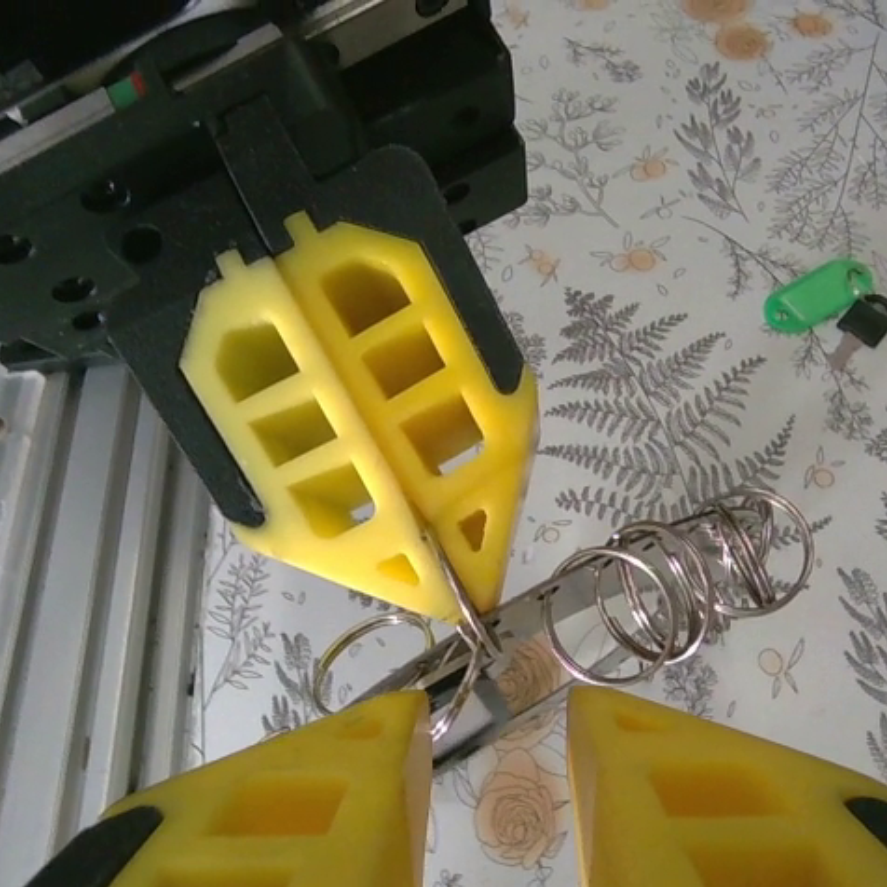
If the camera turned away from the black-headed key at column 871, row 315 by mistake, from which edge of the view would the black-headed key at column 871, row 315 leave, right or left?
right

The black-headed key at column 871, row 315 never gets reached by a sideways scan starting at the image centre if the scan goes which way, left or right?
left

